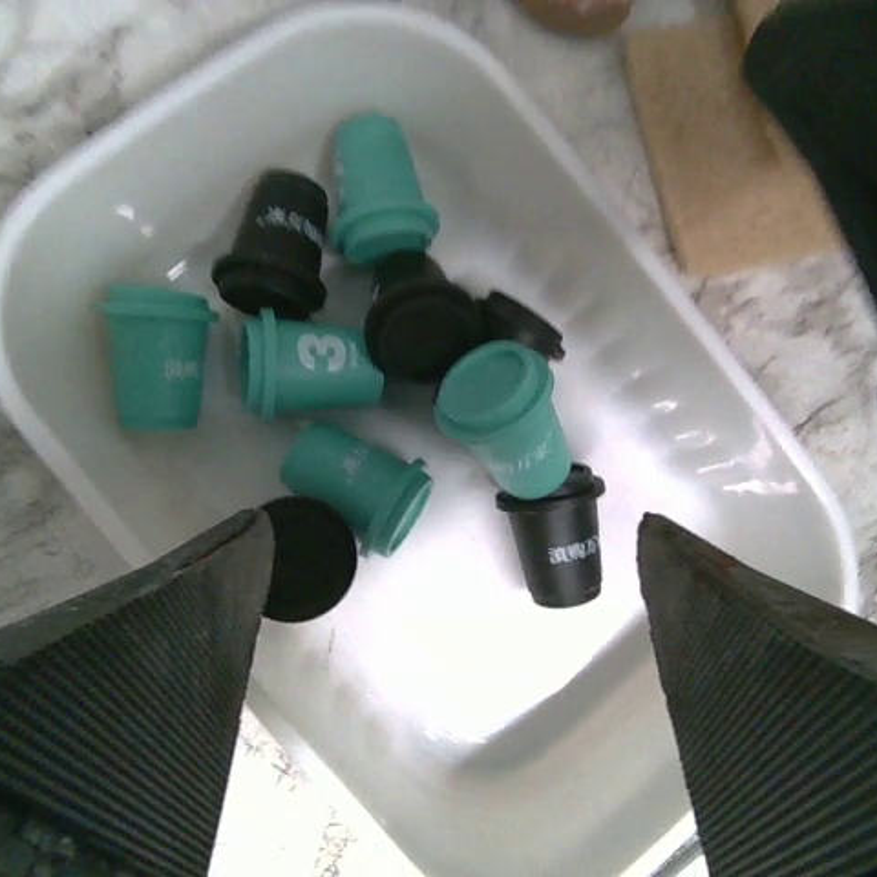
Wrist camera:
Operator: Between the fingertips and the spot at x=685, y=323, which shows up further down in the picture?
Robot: the fingertips
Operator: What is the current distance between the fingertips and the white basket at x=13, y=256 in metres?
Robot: 0.127
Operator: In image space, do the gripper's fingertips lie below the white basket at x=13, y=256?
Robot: yes
